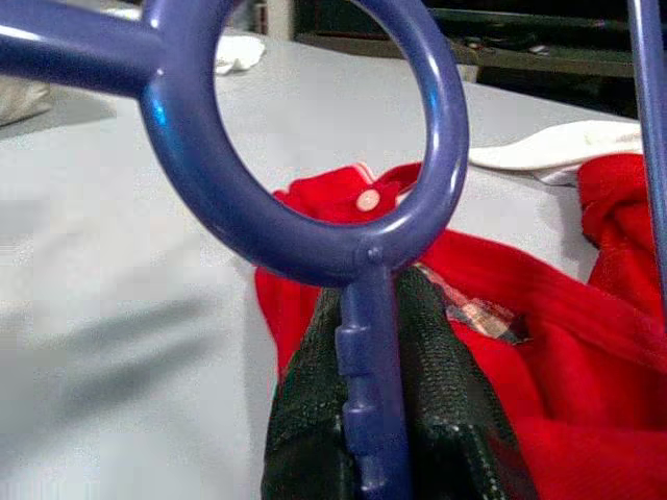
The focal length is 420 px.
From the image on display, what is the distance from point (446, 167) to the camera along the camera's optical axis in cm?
7.0

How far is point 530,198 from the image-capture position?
1.152 feet

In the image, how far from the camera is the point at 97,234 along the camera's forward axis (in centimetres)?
27.9

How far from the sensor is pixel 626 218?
0.260 metres

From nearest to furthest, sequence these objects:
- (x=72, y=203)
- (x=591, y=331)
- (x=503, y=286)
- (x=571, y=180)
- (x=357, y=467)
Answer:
(x=357, y=467), (x=591, y=331), (x=503, y=286), (x=72, y=203), (x=571, y=180)

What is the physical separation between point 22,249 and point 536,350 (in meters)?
0.298

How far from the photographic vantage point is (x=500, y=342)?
0.601ft

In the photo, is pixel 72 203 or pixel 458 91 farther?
pixel 72 203

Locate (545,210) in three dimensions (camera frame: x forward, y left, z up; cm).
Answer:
(33.4, -17.2, 2.7)

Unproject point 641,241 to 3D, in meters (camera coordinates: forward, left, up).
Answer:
(0.235, -0.176, 0.002)

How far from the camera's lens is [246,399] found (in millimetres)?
183

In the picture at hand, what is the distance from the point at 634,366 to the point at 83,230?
313mm

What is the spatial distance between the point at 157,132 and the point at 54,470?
0.527 ft

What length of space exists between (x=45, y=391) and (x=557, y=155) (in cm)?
40.2

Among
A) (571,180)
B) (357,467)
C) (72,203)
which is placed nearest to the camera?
(357,467)

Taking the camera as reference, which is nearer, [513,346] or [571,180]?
[513,346]

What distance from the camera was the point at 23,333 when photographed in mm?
209

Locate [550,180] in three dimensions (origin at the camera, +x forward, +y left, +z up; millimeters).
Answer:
(372, -196, 57)

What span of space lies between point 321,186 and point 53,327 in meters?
0.177

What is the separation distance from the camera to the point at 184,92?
0.057m

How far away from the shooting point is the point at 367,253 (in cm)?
6.0

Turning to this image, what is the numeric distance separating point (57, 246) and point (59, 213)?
0.043 meters
